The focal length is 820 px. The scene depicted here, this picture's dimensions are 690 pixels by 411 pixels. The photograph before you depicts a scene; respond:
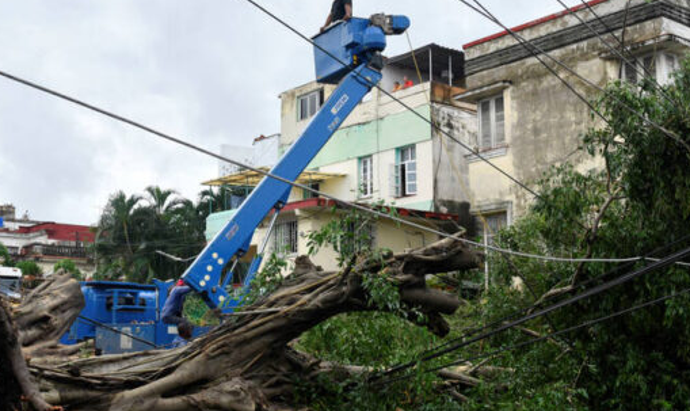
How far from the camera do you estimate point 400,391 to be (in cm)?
930

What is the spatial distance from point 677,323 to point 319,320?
3.41 m

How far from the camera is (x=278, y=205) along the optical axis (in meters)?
11.6

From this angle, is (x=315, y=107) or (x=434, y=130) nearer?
(x=434, y=130)

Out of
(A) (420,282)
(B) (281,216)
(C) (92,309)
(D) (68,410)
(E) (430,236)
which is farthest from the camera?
(B) (281,216)

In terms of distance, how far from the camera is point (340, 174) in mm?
27750

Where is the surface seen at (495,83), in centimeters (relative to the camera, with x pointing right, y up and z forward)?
(356, 291, 1988)

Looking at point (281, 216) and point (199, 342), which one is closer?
point (199, 342)

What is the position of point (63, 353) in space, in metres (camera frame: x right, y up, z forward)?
(-2.88, -1.51, 8.24)

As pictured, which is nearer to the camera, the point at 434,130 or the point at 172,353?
the point at 172,353

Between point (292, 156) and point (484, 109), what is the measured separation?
10.2 m

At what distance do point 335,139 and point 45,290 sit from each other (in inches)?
782

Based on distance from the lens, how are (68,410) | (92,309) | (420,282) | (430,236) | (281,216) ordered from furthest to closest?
(281,216)
(430,236)
(92,309)
(420,282)
(68,410)

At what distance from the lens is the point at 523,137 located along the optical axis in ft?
63.1

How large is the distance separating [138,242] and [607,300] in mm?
35751

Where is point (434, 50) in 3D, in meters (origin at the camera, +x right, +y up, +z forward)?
(3.13, 5.45, 29.22)

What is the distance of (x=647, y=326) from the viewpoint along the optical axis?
26.6 feet

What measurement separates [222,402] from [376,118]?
19.3 m

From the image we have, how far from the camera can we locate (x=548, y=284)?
9.31m

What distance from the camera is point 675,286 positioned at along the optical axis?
7.89 metres

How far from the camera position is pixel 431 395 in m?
9.29

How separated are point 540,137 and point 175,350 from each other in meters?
12.6

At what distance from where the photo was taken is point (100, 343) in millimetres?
16707
